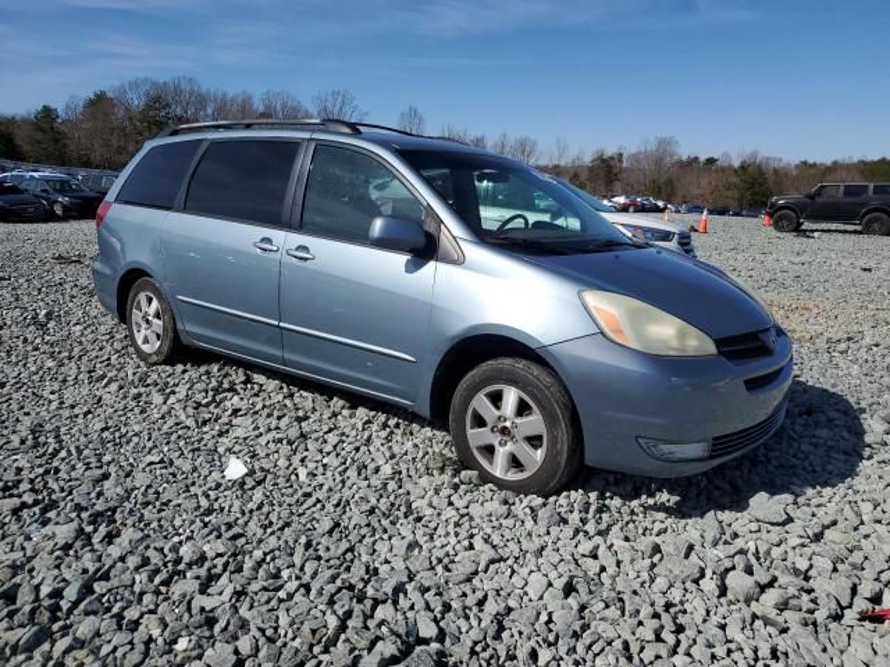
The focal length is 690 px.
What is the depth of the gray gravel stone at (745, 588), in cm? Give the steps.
Edge pixels: (725, 586), (759, 586)
True size ~ 13.7 cm
Apparent size = 759 - 725 = 34 px
Distance from the camera = focal length * true size / apparent size = 690 * 13.7 / 34 = 278.0 cm
